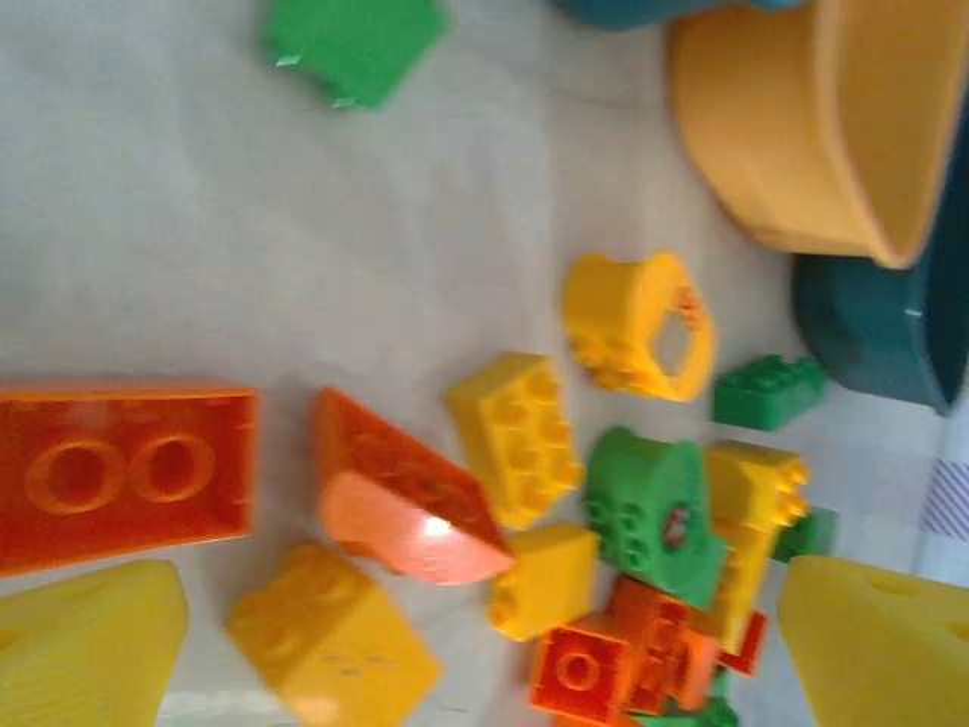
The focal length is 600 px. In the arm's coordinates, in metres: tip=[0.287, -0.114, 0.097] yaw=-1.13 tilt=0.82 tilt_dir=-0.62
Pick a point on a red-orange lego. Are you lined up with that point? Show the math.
Red-orange lego: at (115, 468)
Spot straight below the gripper: (322, 512)
Error right in the picture ≈ -0.037 m
Error up in the picture ≈ 0.015 m
Picture right, in the arm's axes = (cos(yaw), sin(yaw)) = (cos(-1.13), sin(-1.13)) = (0.427, -0.904)
Picture up, in the arm's axes = (-sin(yaw), cos(yaw)) = (0.904, 0.427)
Move = error right · picture right + error up · picture up = -0.037 · (0.427, -0.904) + 0.015 · (0.904, 0.427) = (-0.002, 0.040) m
Target = tip + move = (0.287, -0.114) + (-0.002, 0.040) = (0.285, -0.074) m
Length of the move = √((-0.002)² + 0.040²) = 0.040 m
Lined up (within 0.02 m)? 0.040 ≥ 0.02, so no
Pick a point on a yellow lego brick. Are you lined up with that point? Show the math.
Yellow lego brick: at (321, 632)
Spot straight below the gripper: (322, 512)
Error right in the picture ≈ 0.001 m
Error up in the picture ≈ -0.029 m
Picture right, in the arm's axes = (cos(yaw), sin(yaw)) = (cos(-1.13), sin(-1.13)) = (0.427, -0.904)
Picture up, in the arm's axes = (-sin(yaw), cos(yaw)) = (0.904, 0.427)
Move = error right · picture right + error up · picture up = 0.001 · (0.427, -0.904) + (-0.029) · (0.904, 0.427) = (-0.026, -0.013) m
Target = tip + move = (0.287, -0.114) + (-0.026, -0.013) = (0.261, -0.127) m
Length of the move = √((-0.026)² + (-0.013)²) = 0.029 m
Lined up (within 0.02 m)? 0.029 ≥ 0.02, so no
